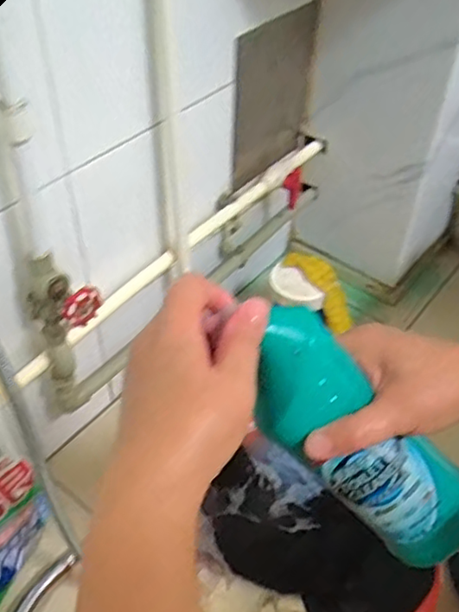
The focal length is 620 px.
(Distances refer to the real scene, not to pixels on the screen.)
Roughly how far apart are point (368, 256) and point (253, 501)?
0.590m

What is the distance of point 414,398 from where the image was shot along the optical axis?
0.376 metres

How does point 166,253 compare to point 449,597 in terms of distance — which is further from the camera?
point 166,253

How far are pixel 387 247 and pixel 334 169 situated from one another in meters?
0.183

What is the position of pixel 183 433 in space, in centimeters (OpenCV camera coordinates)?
(-2.1, 5.8, 27.9)

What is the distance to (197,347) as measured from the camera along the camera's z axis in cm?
31.4

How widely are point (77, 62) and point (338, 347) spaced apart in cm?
44.7

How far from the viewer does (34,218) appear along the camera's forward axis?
67.9cm

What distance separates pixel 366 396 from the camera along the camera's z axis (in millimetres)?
381

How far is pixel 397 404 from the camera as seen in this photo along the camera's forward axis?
376mm

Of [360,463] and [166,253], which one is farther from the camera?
[166,253]

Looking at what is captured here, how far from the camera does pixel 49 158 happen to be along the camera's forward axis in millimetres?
670

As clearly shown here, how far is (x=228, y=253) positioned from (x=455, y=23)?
1.605ft

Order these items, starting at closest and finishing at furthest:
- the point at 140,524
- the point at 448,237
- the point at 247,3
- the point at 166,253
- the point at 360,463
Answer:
the point at 140,524 → the point at 360,463 → the point at 247,3 → the point at 166,253 → the point at 448,237

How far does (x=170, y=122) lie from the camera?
0.761 meters

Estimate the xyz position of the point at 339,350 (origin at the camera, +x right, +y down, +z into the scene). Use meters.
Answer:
(0.067, 0.027, 0.381)

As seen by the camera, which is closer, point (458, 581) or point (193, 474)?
point (193, 474)

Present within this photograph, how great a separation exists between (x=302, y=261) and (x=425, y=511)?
25.85 inches

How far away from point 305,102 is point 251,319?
2.675ft

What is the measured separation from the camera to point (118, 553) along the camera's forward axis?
25.4 centimetres

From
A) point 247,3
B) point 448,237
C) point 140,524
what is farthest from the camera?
point 448,237

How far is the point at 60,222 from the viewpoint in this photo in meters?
0.737

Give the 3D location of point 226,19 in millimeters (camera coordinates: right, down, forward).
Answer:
(-4, -365, 785)
